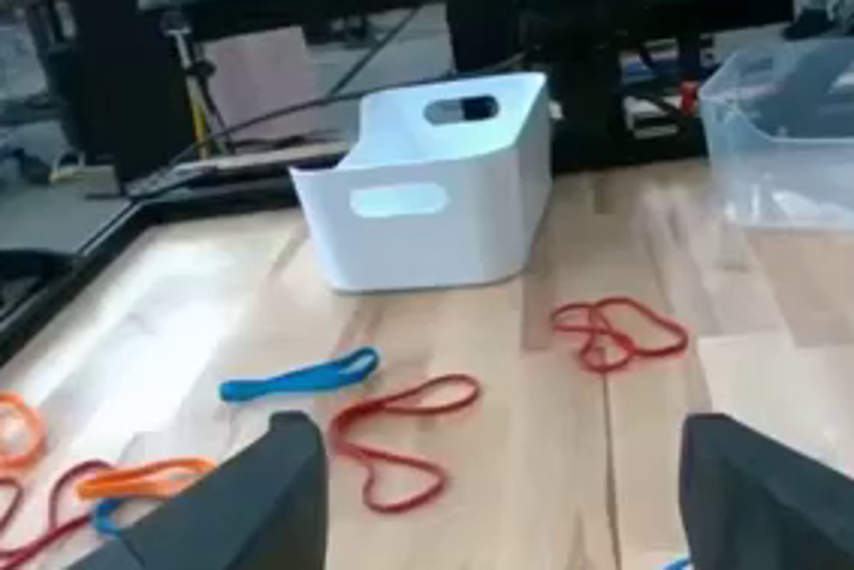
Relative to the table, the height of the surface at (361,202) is 0.057 m.
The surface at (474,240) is 0.027 m above the table.
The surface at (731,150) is 0.042 m above the table.
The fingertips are 0.179 m off the table.
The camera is 0.242 m above the table.
